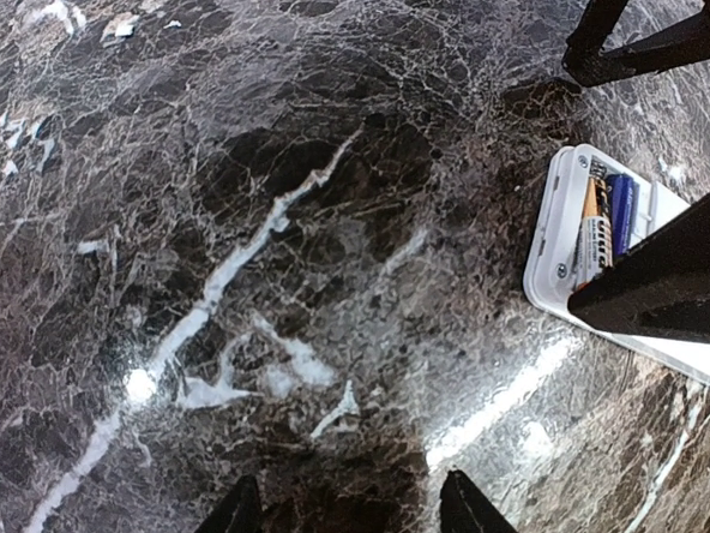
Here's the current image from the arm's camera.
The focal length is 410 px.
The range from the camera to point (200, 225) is 10.9 cm.
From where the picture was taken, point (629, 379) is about 11.7 cm away.
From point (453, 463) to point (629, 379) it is 6.9 cm.
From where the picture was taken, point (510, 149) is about 12.3 cm away.
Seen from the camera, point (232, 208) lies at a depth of 11.0 cm.
